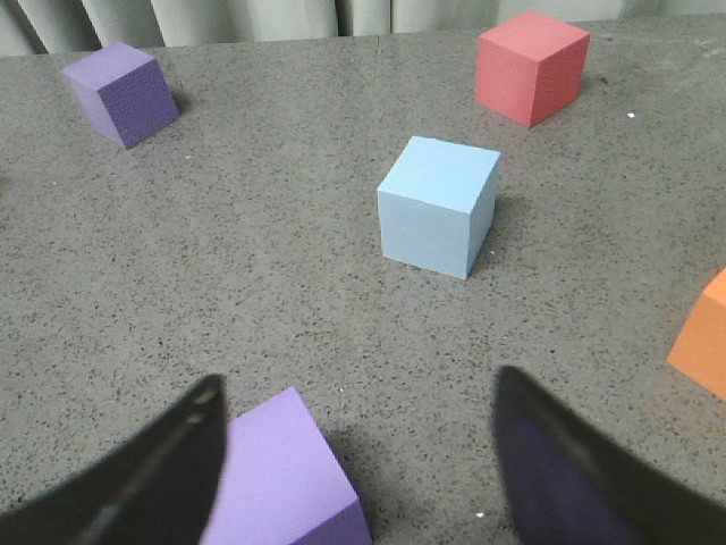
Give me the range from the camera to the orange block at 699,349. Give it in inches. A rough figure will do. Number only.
11
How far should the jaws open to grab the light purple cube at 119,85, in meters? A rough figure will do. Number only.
0.08
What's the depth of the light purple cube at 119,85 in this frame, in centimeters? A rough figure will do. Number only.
47
